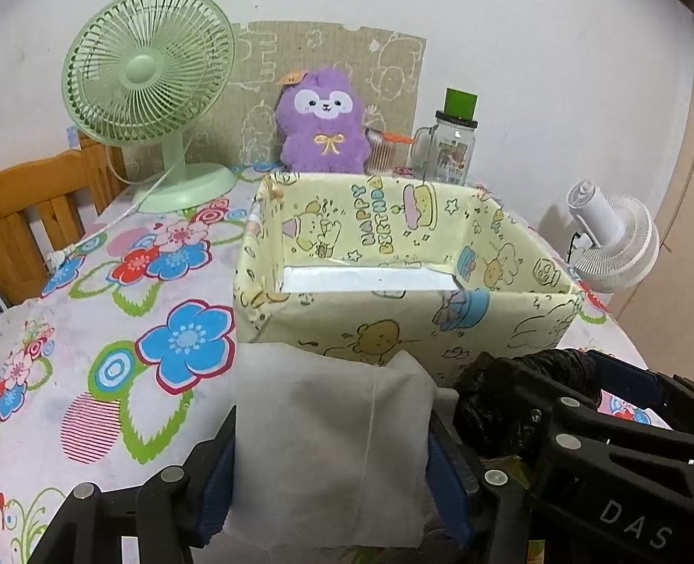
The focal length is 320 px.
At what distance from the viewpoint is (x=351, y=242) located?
0.911ft

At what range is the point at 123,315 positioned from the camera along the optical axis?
0.24 metres

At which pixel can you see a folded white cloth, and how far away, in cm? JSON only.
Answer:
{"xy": [327, 449], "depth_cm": 8.9}

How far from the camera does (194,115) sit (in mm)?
330

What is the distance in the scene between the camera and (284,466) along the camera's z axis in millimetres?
83

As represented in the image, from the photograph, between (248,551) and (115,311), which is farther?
(115,311)

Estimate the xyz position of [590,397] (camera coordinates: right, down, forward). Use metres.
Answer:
(0.127, 0.053, 0.122)

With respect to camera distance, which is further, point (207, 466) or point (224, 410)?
point (224, 410)

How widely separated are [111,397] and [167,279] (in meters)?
0.14

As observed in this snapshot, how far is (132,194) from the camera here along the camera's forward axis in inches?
17.71

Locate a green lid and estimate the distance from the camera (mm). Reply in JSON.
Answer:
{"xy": [460, 105], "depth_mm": 439}

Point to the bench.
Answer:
[7,225]

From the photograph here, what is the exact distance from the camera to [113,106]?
25.4 cm

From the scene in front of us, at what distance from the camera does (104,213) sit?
0.40m

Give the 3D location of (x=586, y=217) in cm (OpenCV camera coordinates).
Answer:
(55.7, -17.3, 58.7)

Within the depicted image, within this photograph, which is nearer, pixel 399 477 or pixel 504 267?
pixel 399 477

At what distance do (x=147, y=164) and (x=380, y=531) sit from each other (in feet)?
2.15

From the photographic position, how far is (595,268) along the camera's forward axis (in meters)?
0.61

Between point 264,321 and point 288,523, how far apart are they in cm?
7.5

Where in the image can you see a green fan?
[148,70]

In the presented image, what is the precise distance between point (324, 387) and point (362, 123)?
1.573ft

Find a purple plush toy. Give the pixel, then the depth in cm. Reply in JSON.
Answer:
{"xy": [322, 121], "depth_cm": 44.0}
